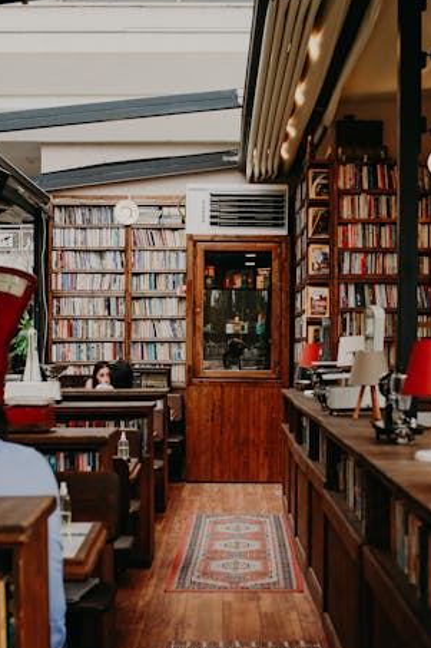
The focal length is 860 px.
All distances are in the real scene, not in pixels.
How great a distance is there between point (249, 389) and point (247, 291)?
116cm

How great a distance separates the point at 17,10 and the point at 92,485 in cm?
855

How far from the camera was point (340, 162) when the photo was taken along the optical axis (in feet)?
27.8

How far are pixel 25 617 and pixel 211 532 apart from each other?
17.2 feet

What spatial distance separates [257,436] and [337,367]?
13.7ft

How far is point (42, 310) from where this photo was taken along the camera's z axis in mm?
9952

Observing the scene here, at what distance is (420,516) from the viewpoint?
7.73 ft

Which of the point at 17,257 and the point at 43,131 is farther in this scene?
the point at 17,257

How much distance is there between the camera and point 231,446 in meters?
9.90

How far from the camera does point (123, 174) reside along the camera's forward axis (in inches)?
413

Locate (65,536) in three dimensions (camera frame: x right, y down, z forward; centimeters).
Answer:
(-56, 79, 320)

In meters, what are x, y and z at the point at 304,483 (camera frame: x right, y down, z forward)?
(0.60, 1.08, 5.76)

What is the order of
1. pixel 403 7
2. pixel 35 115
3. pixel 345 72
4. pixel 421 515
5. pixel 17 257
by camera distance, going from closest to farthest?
1. pixel 421 515
2. pixel 403 7
3. pixel 345 72
4. pixel 35 115
5. pixel 17 257

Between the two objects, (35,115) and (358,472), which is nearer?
(358,472)

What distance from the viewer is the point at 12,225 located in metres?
19.9

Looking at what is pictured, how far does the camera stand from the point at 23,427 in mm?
4571

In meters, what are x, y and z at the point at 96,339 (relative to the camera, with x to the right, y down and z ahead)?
(-1.46, 0.19, 10.61)

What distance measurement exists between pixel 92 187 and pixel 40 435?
6.45m

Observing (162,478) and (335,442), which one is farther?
(162,478)

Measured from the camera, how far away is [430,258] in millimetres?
8509

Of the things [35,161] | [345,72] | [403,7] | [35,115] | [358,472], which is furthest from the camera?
[35,161]

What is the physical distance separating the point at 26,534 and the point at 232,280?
27.1 ft

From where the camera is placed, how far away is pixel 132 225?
1056 cm
